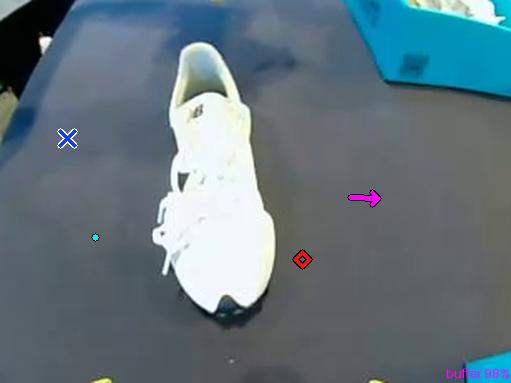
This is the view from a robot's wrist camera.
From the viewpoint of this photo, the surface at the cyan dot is 0.381 m away.
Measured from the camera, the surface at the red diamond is 0.356 m away.
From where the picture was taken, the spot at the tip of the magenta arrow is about 0.392 m away.
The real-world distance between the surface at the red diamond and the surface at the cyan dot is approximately 0.241 m.
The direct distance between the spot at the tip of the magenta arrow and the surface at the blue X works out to 0.444 m.
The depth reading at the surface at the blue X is 0.475 m.
